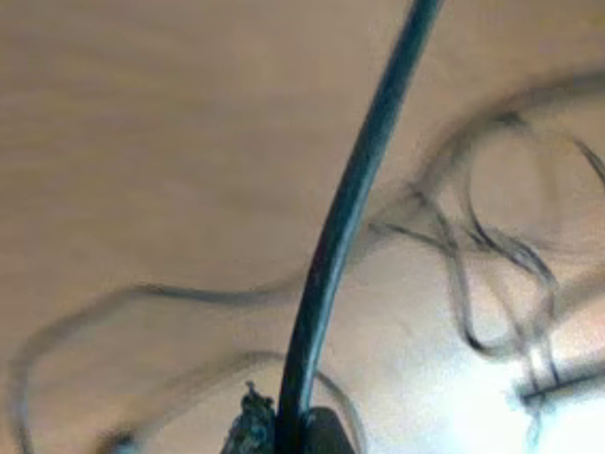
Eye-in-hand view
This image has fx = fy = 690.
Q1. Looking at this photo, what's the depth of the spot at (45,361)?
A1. 41.3 centimetres

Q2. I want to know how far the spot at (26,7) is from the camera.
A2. 43.9 centimetres

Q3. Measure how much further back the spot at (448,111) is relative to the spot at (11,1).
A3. 13.4 centimetres

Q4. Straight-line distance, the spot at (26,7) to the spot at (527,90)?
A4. 41.5 centimetres

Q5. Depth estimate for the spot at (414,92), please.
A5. 55.8 centimetres

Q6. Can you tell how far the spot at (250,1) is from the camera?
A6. 50.8 centimetres

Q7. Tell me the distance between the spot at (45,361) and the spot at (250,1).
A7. 28.9 centimetres

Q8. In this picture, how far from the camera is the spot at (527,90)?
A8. 61.1 centimetres

